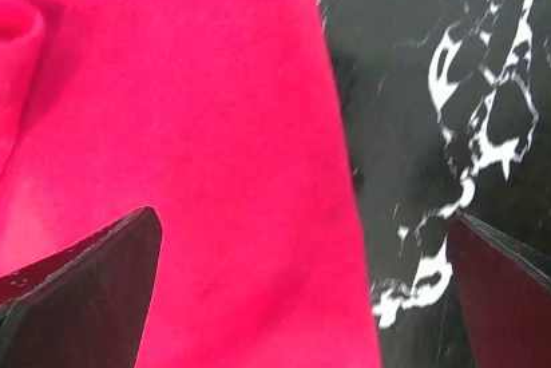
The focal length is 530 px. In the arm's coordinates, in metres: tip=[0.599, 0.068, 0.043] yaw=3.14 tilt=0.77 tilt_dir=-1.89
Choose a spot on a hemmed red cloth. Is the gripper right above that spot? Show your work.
Hemmed red cloth: at (182, 98)
Going straight down, the gripper lands at: (279, 211)
Offset right in the image ≈ -0.029 m
Offset up in the image ≈ 0.037 m
Image right, in the arm's axes = (cos(yaw), sin(yaw)) = (cos(3.14), sin(3.14)) = (-1.000, 0.002)
Image up, in the arm's axes = (-sin(yaw), cos(yaw)) = (-0.002, -1.000)
Move = offset right * image right + offset up * image up = -0.029 * (-1.000, 0.002) + 0.037 * (-0.002, -1.000) = (0.029, -0.037) m
New position = tip + move = (0.599, 0.068) + (0.029, -0.037) = (0.628, 0.031) m
Distance to move = sqrt(0.029^2 + (-0.037)^2) = 0.047 m
Lined up (within 0.02 m)? 0.047 >= 0.02, so no
